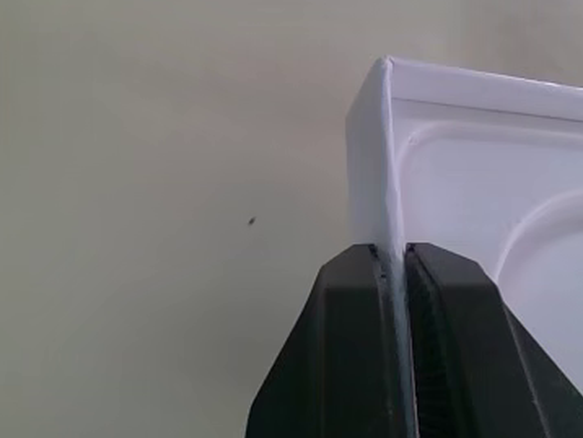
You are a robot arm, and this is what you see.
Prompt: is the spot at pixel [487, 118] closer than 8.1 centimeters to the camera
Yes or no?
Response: no

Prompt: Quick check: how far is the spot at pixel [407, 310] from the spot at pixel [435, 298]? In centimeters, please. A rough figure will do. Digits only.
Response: 1

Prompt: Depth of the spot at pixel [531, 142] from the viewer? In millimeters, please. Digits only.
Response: 119

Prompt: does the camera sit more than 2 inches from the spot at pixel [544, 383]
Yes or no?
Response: yes

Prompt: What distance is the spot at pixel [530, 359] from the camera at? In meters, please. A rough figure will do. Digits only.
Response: 0.07

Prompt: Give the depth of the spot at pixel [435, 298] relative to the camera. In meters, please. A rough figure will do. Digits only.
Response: 0.07

